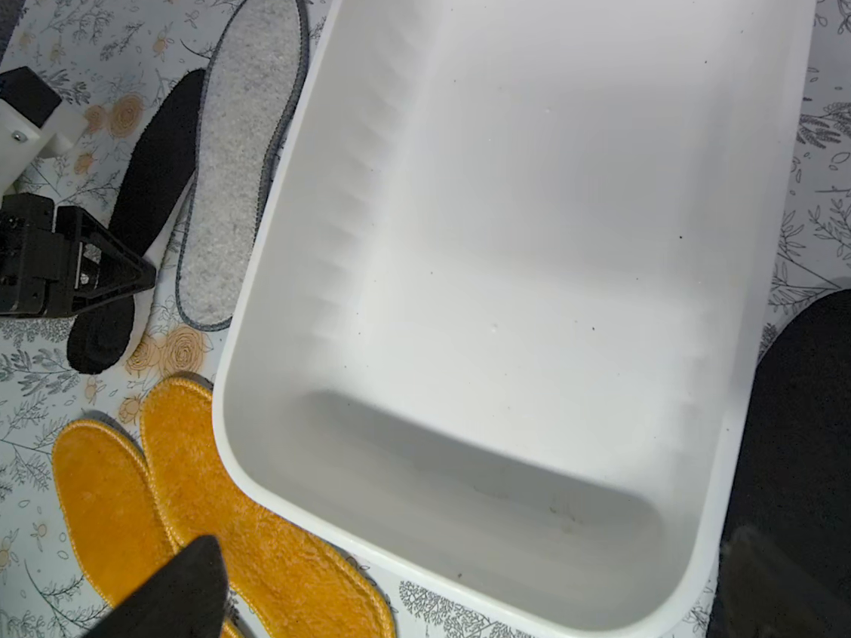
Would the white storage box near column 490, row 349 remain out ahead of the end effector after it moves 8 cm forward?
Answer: yes
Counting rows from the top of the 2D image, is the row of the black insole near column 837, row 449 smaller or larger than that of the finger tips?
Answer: smaller
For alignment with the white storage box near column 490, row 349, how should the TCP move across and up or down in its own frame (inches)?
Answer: right by 0.5 in; down by 3.2 in
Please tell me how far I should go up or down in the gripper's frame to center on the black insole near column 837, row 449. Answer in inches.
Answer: down by 3.4 in
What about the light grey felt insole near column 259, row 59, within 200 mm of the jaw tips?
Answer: no
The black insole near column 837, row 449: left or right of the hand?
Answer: right
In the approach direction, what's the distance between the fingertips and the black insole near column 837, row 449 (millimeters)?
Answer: 116 mm
